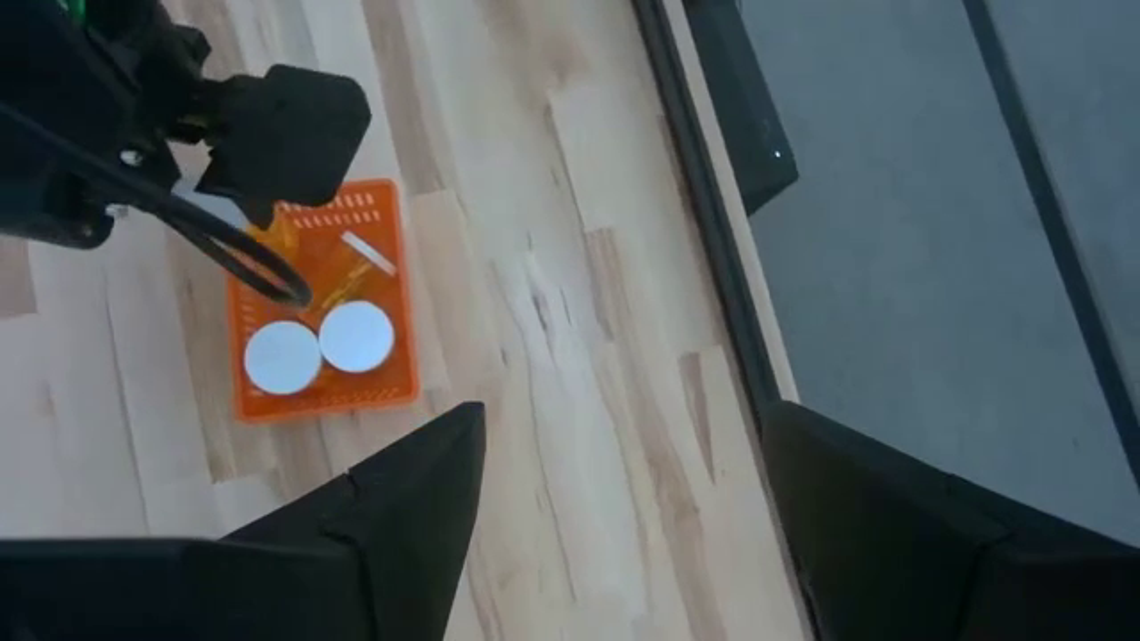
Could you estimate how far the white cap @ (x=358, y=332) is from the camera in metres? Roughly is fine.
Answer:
0.37 meters.
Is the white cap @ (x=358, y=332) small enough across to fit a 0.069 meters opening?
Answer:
Yes.
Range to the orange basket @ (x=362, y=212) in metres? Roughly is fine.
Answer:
0.42 meters.
